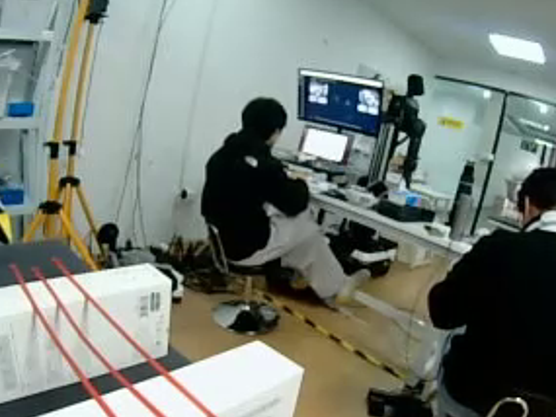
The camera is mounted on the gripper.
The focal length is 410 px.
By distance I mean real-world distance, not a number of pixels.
The distance separating the point at (348, 357) and the point at (490, 414) is roughly one hundred nineteen centimetres.
Measured from the camera, the point at (198, 61) is two hundred eighty-seven centimetres away.
Of the two, the point at (348, 357) and the point at (28, 345), the farther is the point at (348, 357).
Out of the point at (490, 414) and the point at (434, 0), the one further from the camera is the point at (434, 0).
In camera coordinates, the point at (348, 242) has a depth of three hundred eighteen centimetres.
In this image, the depth of the point at (73, 345) is roughly forty centimetres.
